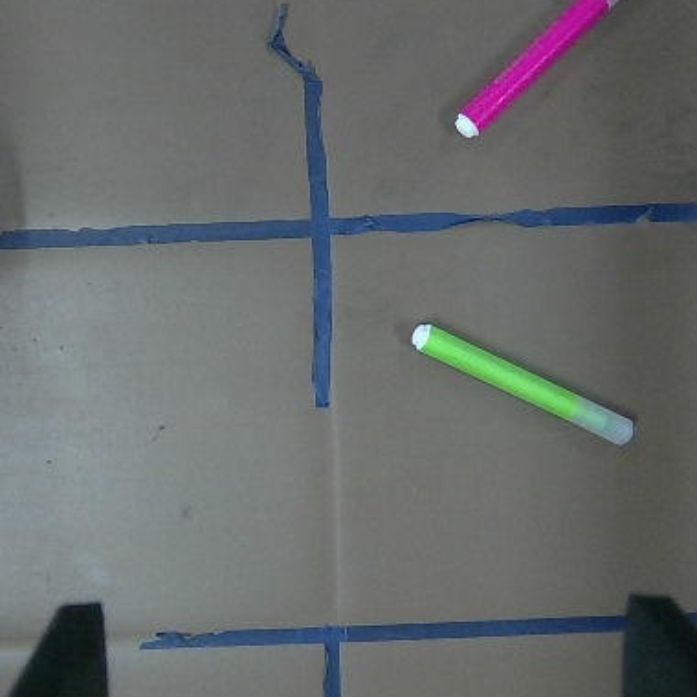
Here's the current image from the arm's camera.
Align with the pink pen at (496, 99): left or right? Right, I think.
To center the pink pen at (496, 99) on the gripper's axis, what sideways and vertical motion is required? The gripper should go 3.6 inches to the right and 5.6 inches up.
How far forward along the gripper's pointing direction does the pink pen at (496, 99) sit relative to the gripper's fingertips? The pink pen at (496, 99) is 11.7 inches ahead.
